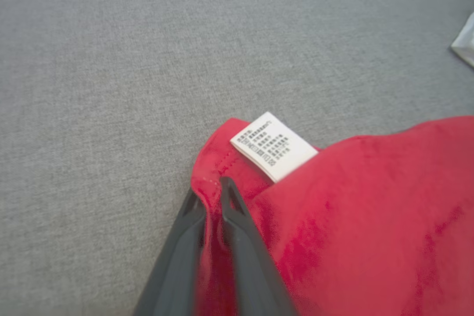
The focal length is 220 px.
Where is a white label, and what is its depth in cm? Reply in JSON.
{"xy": [273, 146], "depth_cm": 10.4}
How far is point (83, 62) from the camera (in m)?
0.124
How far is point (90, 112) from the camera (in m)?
0.112
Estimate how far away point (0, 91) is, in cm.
11.3
